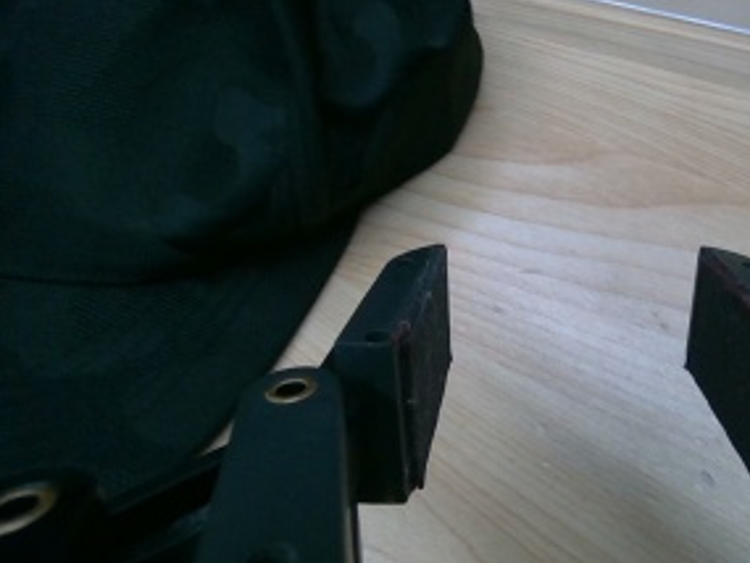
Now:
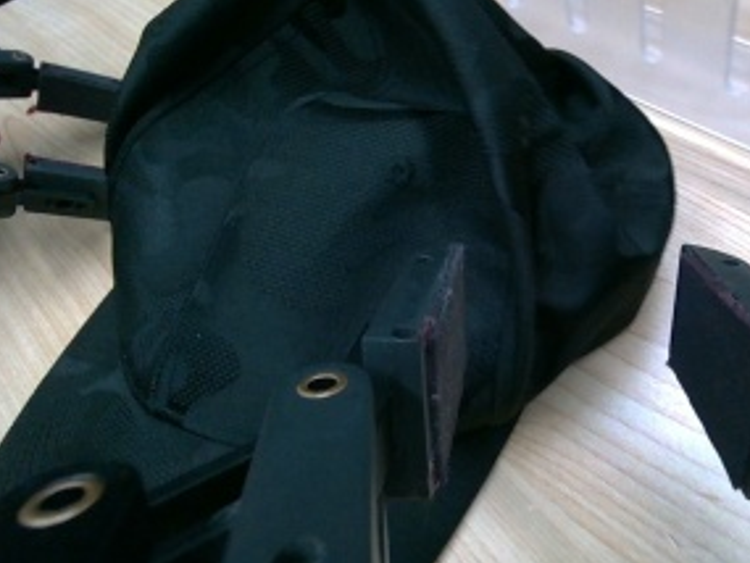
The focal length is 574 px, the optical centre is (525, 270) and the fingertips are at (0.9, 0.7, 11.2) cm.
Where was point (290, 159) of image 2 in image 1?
out of view
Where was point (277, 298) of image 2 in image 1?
[61, 119]
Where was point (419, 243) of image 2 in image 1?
[207, 58]
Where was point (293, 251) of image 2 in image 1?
[72, 71]
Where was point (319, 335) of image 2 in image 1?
[112, 150]
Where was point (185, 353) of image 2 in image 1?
out of view
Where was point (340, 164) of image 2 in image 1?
out of view
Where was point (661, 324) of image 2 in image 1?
[491, 145]
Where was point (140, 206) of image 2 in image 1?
out of view
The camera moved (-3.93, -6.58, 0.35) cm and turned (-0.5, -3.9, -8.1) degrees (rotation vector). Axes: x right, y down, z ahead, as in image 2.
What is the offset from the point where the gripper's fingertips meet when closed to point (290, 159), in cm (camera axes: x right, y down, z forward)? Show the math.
Match in image 1: out of view, so can't triangulate
Depth by eye ≈ 16.2 cm
Right of the camera = (x - centre x) * depth / focal length = (290 - 525) * 16.2 / 574 = -6.6 cm
Down from the camera = (y - centre y) * depth / focal length = (159 - 270) * 16.2 / 574 = -3.1 cm
From the fingertips = (right, down, depth) - fingertips = (-6.6, -3.1, 16.2) - (0.9, 0.7, 11.2) = (-7.5, -3.8, 5.0) cm
If I closed now, would that point be between the fingertips? no
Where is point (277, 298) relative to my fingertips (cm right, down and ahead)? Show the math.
Match in image 1: (61, 119)
Lens distortion: small
With the camera's turn undone = (61, 119) rotated by (0.5, 3.9, 8.1) degrees = (146, 63)
Shift in y = 63 - 298 = -235 px
Pixels from centre = 63 - 270 = -207 px
Depth = (focal length * move down - pixels from centre * move ahead) / shift = (574 * (-6.58) - (-207) * 0.35) / (-235) = (-3776.92 - (-72.45)) / (-235) = -3704.47 / (-235) = 15.8 cm
Right of the camera = (x - centre x) * depth / focal length = (277 - 525) * 15.8 / 574 = -6.8 cm
Down from the camera = (y - centre y) * depth / focal length = (298 - 270) * 15.8 / 574 = 0.8 cm
From the fingertips = (right, down, depth) - fingertips = (-6.8, 0.8, 15.8) - (0.9, 0.7, 11.2) = (-7.7, 0.1, 4.6) cm
If I closed now, would that point be between the fingertips? no
